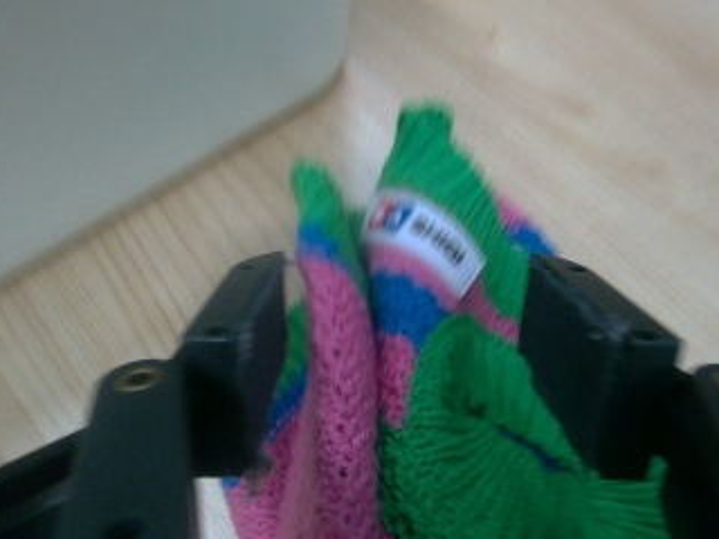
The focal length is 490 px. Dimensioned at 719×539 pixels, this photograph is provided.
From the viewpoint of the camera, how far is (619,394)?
2.74 inches

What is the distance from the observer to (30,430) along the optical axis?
0.443 ft

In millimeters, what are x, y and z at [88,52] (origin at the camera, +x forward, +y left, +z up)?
(104, 58, 47)

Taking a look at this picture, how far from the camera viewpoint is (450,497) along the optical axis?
0.296 feet

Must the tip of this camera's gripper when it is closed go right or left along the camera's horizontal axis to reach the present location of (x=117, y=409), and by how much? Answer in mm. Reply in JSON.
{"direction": "left", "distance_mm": 37}

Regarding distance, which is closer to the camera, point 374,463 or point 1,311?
point 374,463

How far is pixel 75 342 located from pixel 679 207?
205mm

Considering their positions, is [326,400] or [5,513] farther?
[326,400]

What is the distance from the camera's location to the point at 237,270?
9.2 cm

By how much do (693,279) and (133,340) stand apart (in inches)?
7.11

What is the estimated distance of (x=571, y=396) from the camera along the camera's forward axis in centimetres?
7.9

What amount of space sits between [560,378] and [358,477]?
39mm

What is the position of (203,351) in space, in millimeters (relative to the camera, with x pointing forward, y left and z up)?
(68, 22, -11)

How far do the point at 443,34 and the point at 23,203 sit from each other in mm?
164

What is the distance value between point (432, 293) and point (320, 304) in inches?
1.35

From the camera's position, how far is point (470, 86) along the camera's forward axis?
0.626ft

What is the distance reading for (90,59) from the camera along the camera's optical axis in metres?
0.105

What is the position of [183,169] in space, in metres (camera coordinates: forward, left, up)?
(0.161, 0.058, 0.033)

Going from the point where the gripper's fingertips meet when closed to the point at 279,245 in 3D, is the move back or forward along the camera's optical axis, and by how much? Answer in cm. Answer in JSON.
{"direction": "forward", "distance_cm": 4.7}

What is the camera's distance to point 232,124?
0.522 feet

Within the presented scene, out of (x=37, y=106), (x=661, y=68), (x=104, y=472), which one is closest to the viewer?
(x=104, y=472)

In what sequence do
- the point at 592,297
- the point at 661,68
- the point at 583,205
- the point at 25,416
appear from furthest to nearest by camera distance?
the point at 661,68
the point at 583,205
the point at 25,416
the point at 592,297

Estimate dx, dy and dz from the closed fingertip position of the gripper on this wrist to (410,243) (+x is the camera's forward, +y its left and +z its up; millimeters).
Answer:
(1, -4, 12)

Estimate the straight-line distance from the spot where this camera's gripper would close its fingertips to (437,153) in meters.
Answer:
0.044

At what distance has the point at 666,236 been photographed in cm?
16.8

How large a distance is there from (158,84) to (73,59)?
0.94 inches

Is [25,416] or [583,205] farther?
[583,205]
